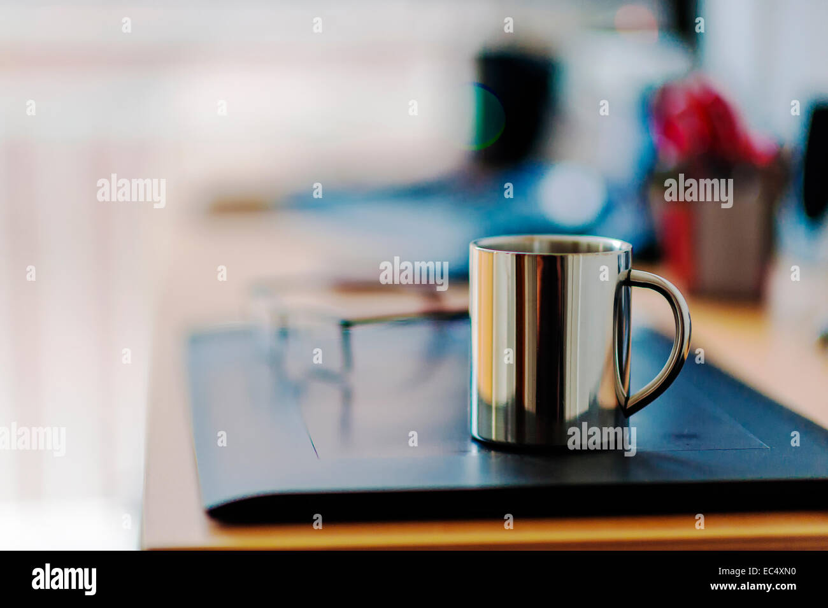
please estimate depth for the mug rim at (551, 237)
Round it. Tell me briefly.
The camera is separated from the mug rim at (551, 237) by 23 in.
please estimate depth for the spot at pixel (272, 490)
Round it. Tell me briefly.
The camera is separated from the spot at pixel (272, 490) by 20 in.
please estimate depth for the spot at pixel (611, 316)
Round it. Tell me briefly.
The camera is separated from the spot at pixel (611, 316) by 21 in.
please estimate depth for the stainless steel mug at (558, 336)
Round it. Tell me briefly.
The camera is separated from the stainless steel mug at (558, 336) by 21 in.
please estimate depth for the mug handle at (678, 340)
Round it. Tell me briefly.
The camera is separated from the mug handle at (678, 340) by 21 in.
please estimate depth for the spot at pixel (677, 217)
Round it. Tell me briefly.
The camera is separated from the spot at pixel (677, 217) by 35 in.
